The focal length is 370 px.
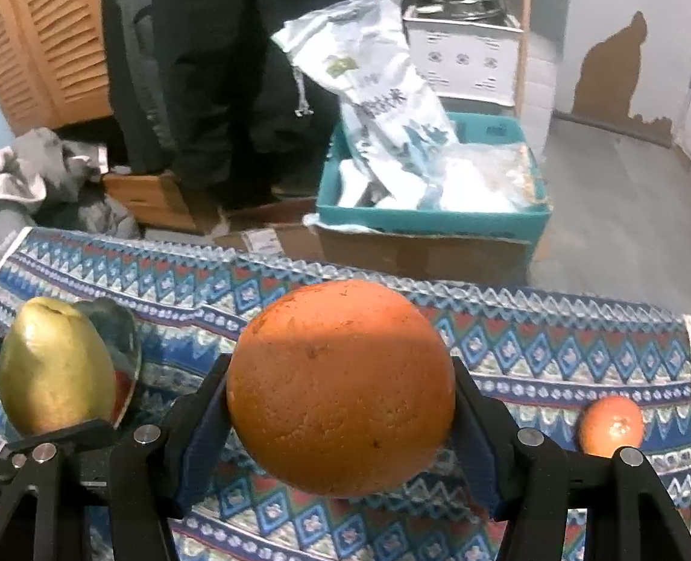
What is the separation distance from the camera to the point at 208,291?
40.2cm

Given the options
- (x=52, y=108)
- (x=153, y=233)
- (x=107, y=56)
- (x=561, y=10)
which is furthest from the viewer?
(x=153, y=233)

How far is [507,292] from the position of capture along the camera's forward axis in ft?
1.203

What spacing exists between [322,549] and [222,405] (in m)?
0.253

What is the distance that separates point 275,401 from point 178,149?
638mm

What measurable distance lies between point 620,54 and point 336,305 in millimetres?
1663

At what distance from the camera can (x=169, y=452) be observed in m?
0.068

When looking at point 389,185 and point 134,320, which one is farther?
point 389,185

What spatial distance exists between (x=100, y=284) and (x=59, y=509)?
0.519m

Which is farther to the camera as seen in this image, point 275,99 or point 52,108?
point 52,108

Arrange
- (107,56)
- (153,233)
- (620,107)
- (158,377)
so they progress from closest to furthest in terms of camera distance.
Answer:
(158,377) → (107,56) → (153,233) → (620,107)

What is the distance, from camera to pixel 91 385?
0.124m

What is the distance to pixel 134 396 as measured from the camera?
0.338 metres

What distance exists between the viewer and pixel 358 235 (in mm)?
553

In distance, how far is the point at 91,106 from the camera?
703mm

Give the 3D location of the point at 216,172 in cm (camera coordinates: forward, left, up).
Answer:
(63.7, 23.8, 19.9)

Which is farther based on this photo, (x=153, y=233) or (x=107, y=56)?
(x=153, y=233)

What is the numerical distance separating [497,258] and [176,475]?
22.26 inches

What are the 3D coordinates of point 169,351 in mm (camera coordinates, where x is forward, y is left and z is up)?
(375, 194, -79)

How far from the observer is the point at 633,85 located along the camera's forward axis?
3.398 feet

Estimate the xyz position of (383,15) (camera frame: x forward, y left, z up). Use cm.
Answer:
(48.3, -6.4, 42.2)

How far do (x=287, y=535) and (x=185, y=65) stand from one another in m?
0.619

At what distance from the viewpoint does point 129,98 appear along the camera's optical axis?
0.576 meters
